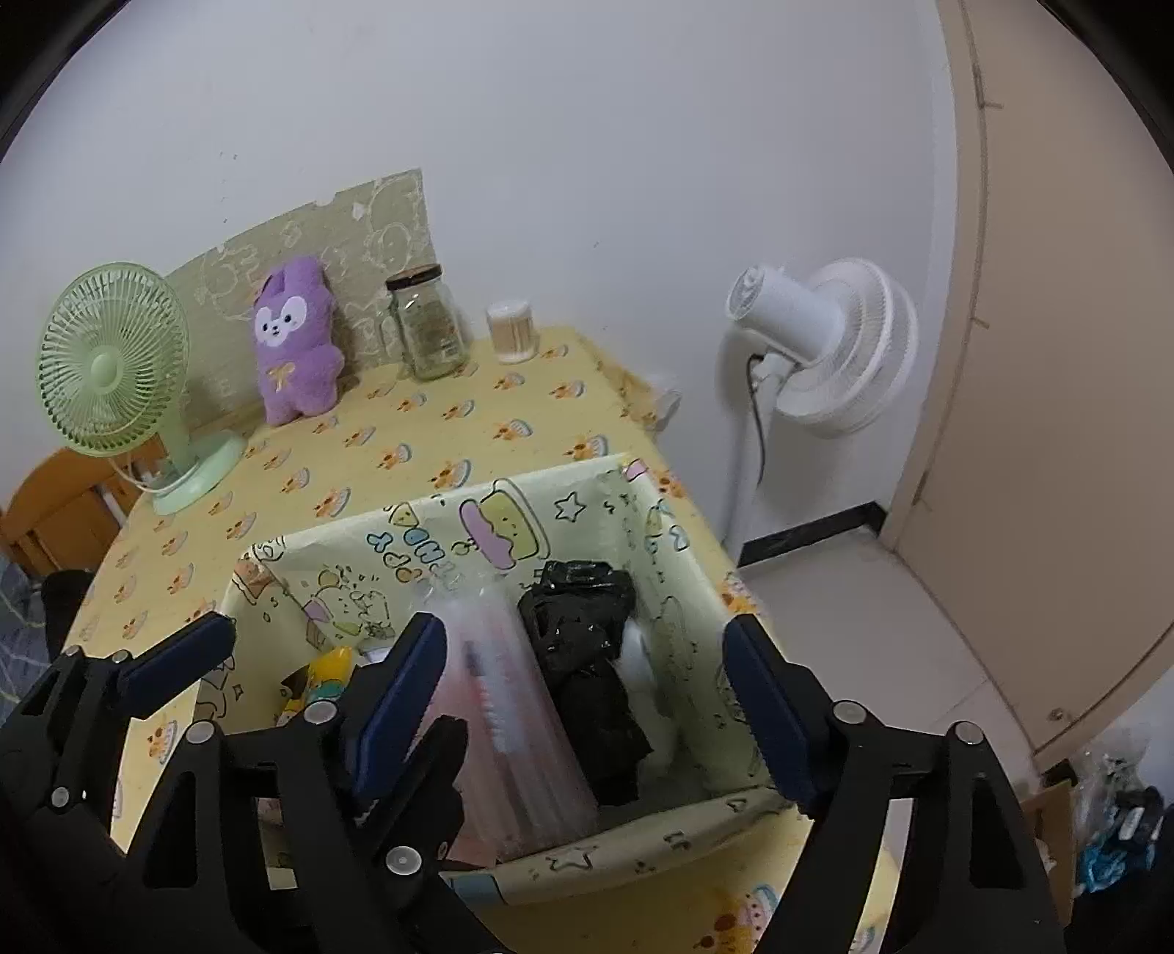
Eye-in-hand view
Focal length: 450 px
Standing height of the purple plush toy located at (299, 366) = 0.182 m.
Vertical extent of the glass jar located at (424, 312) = 0.128 m.
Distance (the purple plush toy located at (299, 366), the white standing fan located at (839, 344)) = 0.712 m.
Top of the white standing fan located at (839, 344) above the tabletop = 0.087 m.
